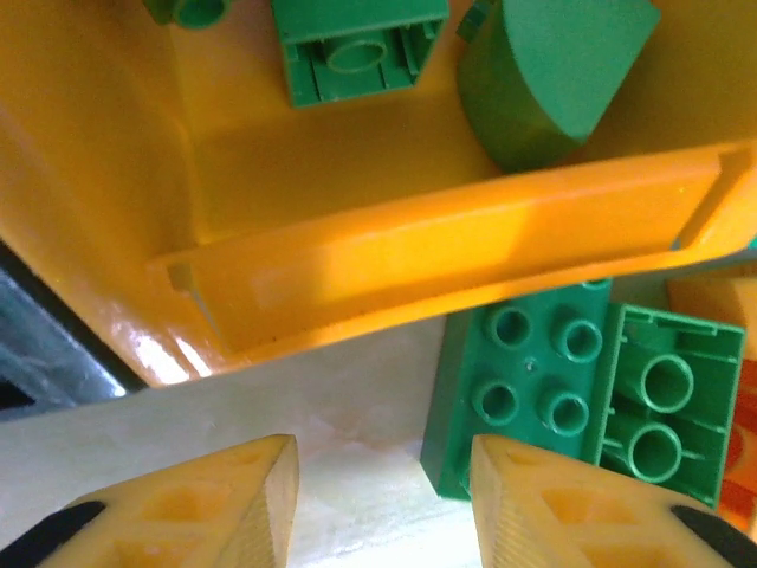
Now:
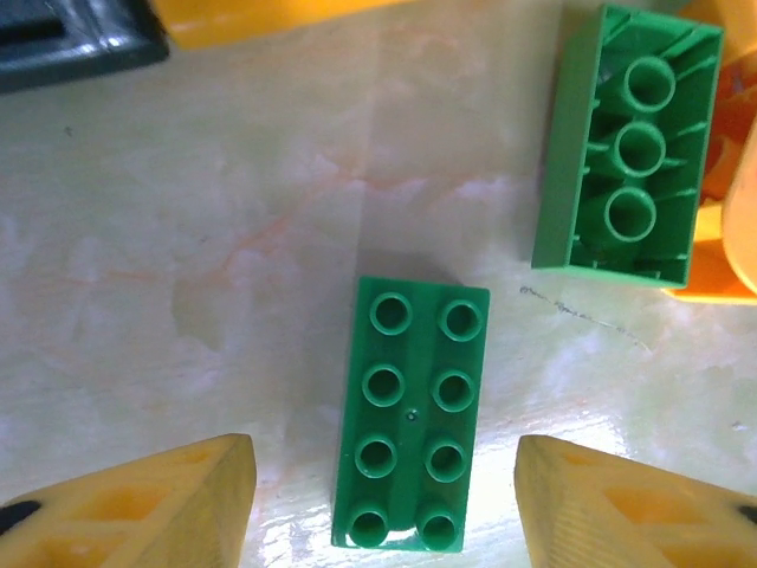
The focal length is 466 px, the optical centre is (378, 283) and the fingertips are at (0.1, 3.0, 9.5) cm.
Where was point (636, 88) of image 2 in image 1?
[652, 384]
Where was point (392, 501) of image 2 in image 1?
out of view
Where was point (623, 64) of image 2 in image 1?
[642, 359]
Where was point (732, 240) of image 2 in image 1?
out of view
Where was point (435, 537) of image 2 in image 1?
out of view
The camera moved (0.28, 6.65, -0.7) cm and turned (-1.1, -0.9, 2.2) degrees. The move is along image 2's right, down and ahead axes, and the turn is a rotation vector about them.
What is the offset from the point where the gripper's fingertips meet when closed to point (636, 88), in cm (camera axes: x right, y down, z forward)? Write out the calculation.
In image 1: (652, 384)
Lens distortion: small
With the camera's turn undone = (652, 384) rotated by (1.1, 0.9, -2.2) degrees = (664, 365)
Disparity in y = 365 - 88 = 277 px
Pixels from centre = 365 - 283 = 82 px
Depth = (focal length * move down - pixels from centre * move ahead) / disparity = (466 * 6.65 - 82 * (-0.7)) / 277 = (3098.9 - (-57.4)) / 277 = 3156.3 / 277 = 11.4 cm
Right of the camera = (x - centre x) * depth / focal length = (636 - 378) * 11.4 / 466 = 6.3 cm
Down from the camera = (y - centre y) * depth / focal length = (88 - 283) * 11.4 / 466 = -4.8 cm
From the fingertips = (right, down, depth) - fingertips = (6.3, -4.8, 11.4) - (0.1, 3.0, 9.5) = (6.2, -7.8, 1.9) cm
Is that point where the fingertips would close? no
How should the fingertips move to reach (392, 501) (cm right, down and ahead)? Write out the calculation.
In image 1: out of view, so can't triangulate
Depth: about 10.8 cm
Right of the camera = (x - centre x) * depth / focal length = (392 - 378) * 10.8 / 466 = 0.3 cm
Down from the camera = (y - centre y) * depth / focal length = (501 - 283) * 10.8 / 466 = 5.1 cm
From the fingertips = (right, down, depth) - fingertips = (0.3, 5.1, 10.8) - (0.1, 3.0, 9.5) = (0.2, 2.1, 1.3) cm
Is that point where the fingertips would close? no
